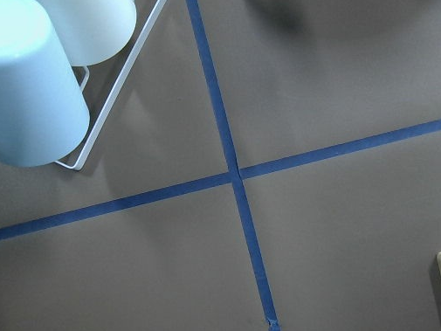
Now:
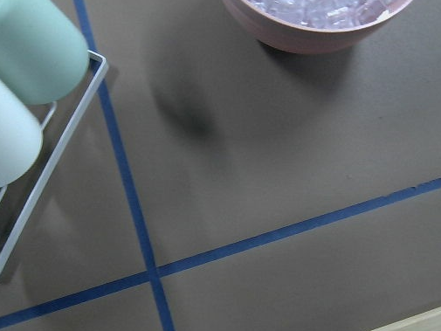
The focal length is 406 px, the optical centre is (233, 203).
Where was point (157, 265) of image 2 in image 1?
[240, 167]
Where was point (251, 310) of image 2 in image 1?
[334, 218]
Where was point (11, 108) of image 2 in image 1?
out of view
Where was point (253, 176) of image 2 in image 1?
[344, 79]
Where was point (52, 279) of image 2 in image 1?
[134, 174]
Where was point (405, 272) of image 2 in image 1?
out of view
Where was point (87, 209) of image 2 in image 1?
[170, 104]
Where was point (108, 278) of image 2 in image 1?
[190, 176]
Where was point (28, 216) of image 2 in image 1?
[110, 108]
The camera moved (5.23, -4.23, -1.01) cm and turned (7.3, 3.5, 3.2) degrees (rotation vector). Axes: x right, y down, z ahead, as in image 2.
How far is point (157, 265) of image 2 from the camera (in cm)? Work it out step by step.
In image 1: (240, 167)
Lens distortion: small
Without the rotation = (240, 167) rotated by (-7.3, -3.5, -3.2) degrees = (215, 219)
Shift in x = 215 - 157 = 58 px
Pixels from centre = 215 - 233 = -18 px
Depth = (focal length * move right - pixels from centre * move ahead) / shift = (406 * 5.23 - (-18) * (-1.01)) / 58 = (2123.38 - 18.18) / 58 = 2105.2 / 58 = 36.3 cm
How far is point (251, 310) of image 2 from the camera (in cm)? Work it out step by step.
In image 1: (334, 218)
Lens distortion: small
Without the rotation = (334, 218) rotated by (-7.3, -3.5, -3.2) degrees = (311, 265)
Shift in x = 311 - 251 = 60 px
Pixels from centre = 311 - 233 = 78 px
Depth = (focal length * move right - pixels from centre * move ahead) / shift = (406 * 5.23 - 78 * (-1.01)) / 60 = (2123.38 - (-78.78)) / 60 = 2202.16 / 60 = 36.7 cm
